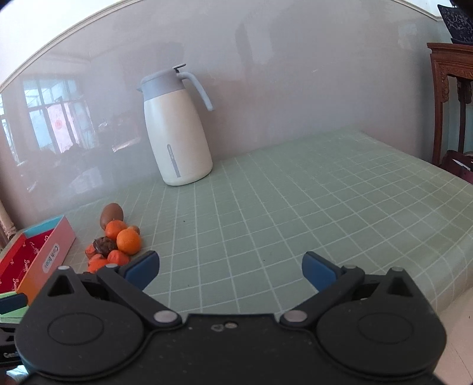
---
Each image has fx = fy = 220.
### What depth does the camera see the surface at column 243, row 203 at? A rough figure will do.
36 cm

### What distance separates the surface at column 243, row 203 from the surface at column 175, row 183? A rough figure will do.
19 cm

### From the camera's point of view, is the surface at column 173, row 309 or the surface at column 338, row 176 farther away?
the surface at column 338, row 176

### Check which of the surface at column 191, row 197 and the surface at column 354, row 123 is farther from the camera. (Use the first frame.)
the surface at column 354, row 123

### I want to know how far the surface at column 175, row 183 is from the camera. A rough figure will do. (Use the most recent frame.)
48 cm

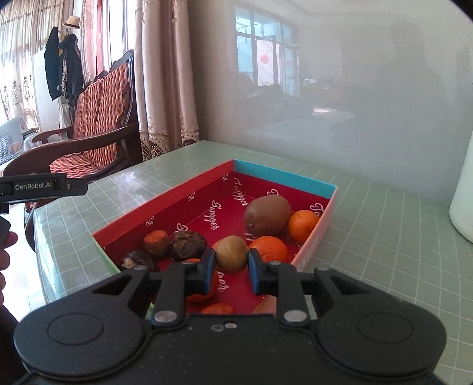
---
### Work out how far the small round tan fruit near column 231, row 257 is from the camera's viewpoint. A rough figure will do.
12 cm

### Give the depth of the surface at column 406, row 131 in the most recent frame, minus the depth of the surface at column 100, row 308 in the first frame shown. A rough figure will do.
26 cm

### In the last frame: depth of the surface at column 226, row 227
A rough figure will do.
28 cm

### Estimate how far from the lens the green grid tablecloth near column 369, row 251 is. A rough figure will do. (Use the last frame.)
22 cm

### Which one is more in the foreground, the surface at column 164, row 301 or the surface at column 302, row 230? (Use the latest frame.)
the surface at column 164, row 301

